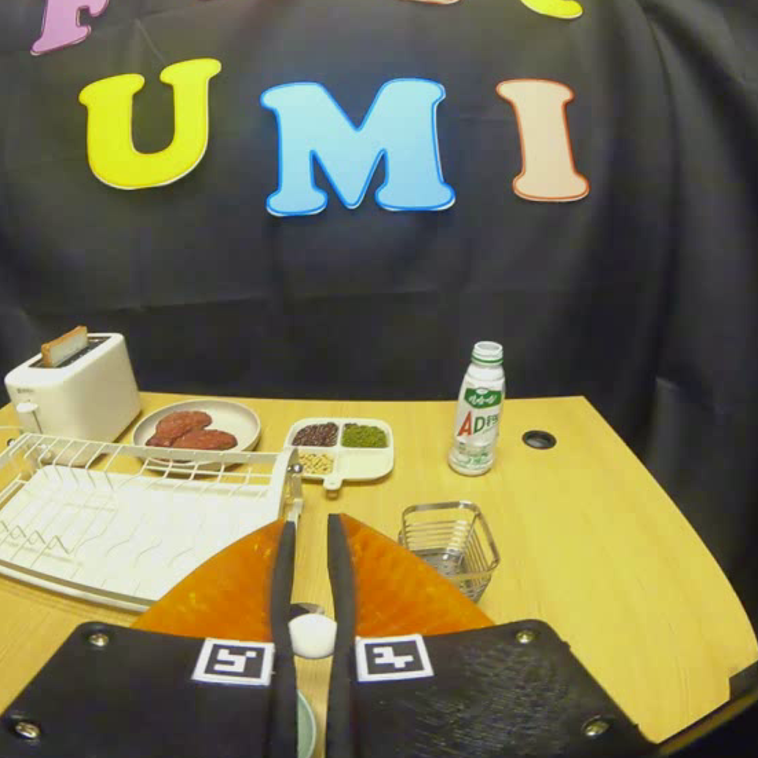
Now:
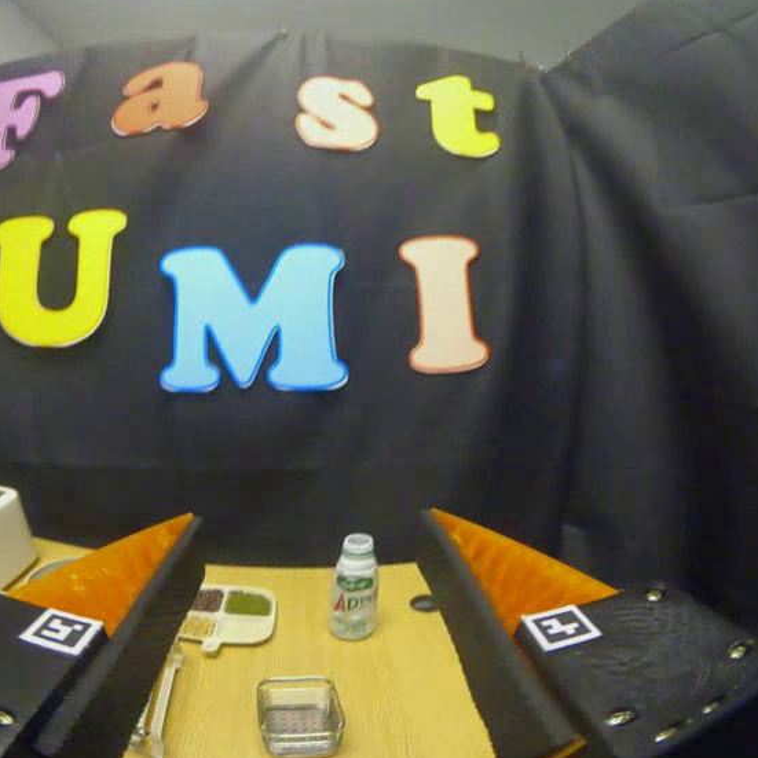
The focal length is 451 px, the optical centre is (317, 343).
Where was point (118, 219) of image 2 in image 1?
[212, 65]
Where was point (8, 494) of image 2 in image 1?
[113, 339]
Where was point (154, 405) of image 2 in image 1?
[259, 236]
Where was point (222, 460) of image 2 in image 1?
[331, 288]
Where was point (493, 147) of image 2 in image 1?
[576, 12]
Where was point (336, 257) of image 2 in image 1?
[437, 90]
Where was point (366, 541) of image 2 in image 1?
[495, 348]
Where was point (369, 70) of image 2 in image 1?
out of view
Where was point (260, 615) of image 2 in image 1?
[378, 448]
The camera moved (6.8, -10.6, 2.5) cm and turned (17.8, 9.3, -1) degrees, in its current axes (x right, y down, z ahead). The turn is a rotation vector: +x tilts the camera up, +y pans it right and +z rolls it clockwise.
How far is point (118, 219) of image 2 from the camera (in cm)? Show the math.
In image 1: (212, 65)
Lens distortion: too large to triangulate
Depth by eye ≈ 78.1 cm
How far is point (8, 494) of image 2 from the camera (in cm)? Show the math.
In image 1: (113, 339)
Lens distortion: too large to triangulate
Depth by eye ≈ 57.4 cm
